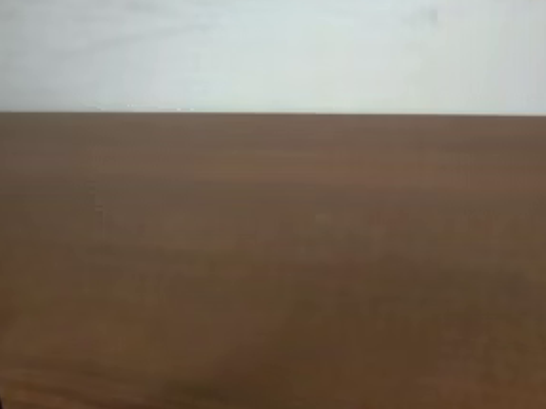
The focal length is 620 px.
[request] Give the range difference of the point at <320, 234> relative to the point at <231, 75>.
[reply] about -209 millimeters
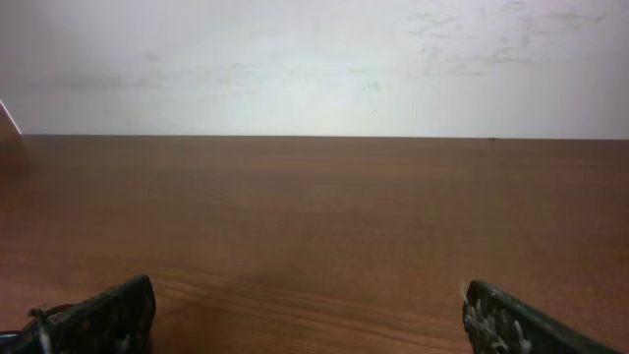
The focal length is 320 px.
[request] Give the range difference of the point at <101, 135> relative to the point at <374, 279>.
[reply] about 489 millimeters
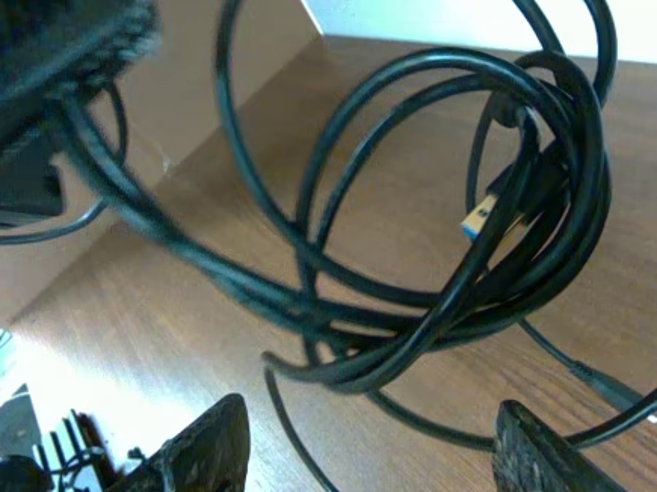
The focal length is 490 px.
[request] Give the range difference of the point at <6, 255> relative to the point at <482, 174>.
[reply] about 298 millimeters
